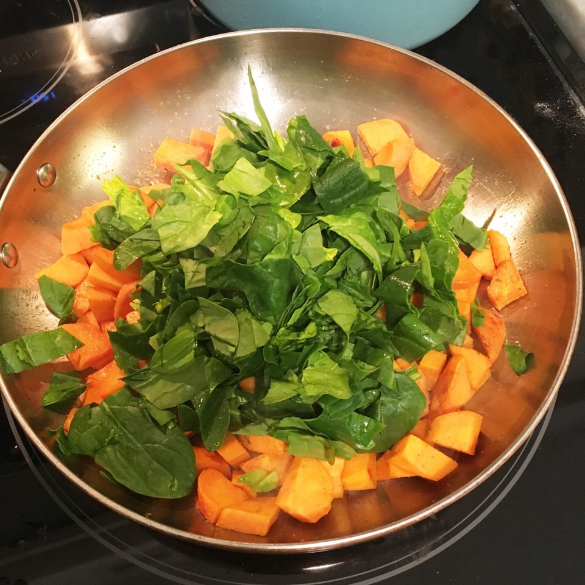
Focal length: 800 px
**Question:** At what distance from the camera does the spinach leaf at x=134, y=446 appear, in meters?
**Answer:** 0.404 meters

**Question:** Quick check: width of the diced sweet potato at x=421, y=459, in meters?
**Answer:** 0.017 meters

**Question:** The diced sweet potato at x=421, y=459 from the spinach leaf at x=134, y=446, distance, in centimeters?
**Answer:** 14.4 centimeters

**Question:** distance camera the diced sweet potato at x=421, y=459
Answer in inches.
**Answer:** 15.7 inches

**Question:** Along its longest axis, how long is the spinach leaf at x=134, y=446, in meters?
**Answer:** 0.068 meters

